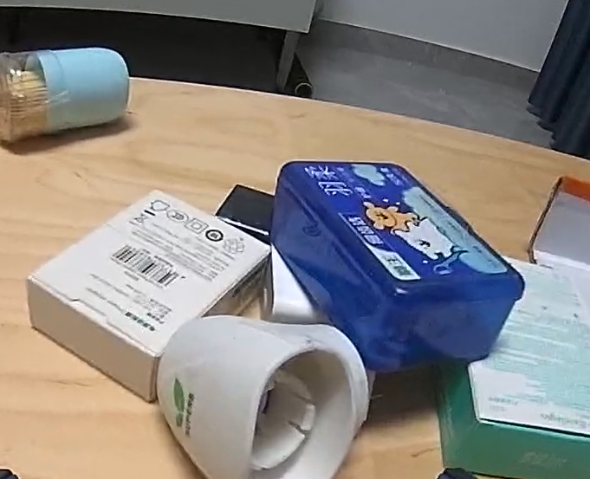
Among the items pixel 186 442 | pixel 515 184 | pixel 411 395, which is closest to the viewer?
pixel 186 442

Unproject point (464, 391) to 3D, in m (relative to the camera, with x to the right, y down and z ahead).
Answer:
(0.058, 0.050, 0.208)

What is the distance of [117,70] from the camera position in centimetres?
32.4

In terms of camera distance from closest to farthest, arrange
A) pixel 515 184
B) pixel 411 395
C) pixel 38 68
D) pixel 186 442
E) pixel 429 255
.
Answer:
pixel 186 442
pixel 429 255
pixel 411 395
pixel 38 68
pixel 515 184

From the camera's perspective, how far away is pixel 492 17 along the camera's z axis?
1627 millimetres

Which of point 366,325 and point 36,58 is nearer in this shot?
point 366,325

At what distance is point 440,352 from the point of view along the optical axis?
0.657 ft

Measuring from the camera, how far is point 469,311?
19.5 cm

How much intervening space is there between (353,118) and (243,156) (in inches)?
4.12

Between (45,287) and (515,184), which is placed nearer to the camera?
(45,287)

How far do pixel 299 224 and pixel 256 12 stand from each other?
978mm

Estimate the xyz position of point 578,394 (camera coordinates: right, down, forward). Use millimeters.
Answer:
(103, 52, 211)

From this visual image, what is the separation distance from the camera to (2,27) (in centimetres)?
137.0

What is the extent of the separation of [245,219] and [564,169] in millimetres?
286

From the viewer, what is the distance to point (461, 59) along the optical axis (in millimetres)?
1693

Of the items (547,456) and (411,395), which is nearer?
(547,456)

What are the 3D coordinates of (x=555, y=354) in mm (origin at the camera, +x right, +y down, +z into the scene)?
(99, 40, 226)

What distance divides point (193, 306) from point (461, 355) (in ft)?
0.295

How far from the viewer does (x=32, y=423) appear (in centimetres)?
18.6

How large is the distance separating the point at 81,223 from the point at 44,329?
70mm

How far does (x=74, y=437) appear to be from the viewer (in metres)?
0.186

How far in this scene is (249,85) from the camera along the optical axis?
1.316 m

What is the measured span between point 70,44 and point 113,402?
1.306 metres
